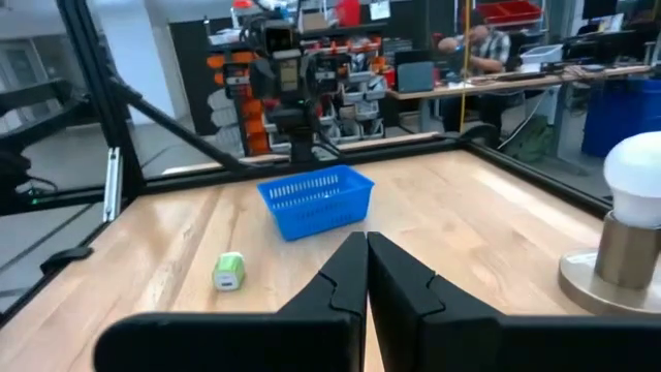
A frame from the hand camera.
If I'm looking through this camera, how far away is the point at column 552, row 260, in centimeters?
Close to 36.7 centimeters.
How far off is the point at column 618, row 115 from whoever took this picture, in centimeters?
Around 242.6 centimeters.
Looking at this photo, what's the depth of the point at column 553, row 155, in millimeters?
The point at column 553, row 155 sits about 2680 millimeters away.
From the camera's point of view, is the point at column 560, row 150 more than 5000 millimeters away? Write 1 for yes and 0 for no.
0
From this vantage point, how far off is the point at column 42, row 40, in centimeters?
The point at column 42, row 40 sits about 392.0 centimeters away.
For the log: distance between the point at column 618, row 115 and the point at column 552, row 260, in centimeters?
Close to 283.2 centimeters.
